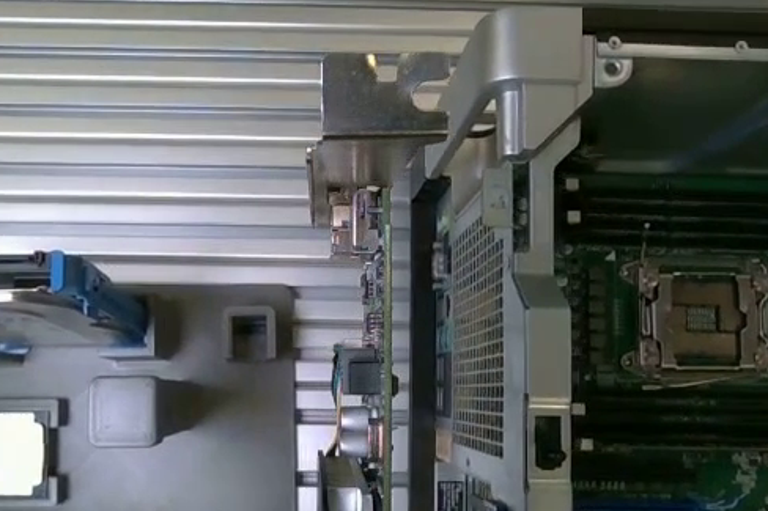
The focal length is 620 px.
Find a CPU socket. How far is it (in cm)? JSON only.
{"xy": [702, 315], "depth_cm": 37.9}
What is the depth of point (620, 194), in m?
0.385
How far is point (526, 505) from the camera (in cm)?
22.6
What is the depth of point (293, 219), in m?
0.406
